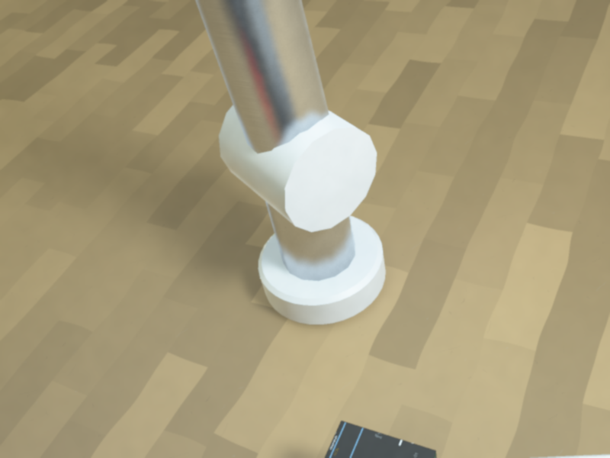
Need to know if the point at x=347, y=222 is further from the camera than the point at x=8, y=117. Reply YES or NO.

NO.

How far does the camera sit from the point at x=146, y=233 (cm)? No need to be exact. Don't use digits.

Seventy-five centimetres.

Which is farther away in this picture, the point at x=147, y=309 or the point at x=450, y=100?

The point at x=450, y=100.

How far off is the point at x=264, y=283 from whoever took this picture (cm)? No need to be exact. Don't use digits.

Sixty-two centimetres.

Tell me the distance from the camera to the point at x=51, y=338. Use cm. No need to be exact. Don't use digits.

Sixty-six centimetres.

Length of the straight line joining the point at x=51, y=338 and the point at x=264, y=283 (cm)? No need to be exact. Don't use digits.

Twenty-two centimetres.

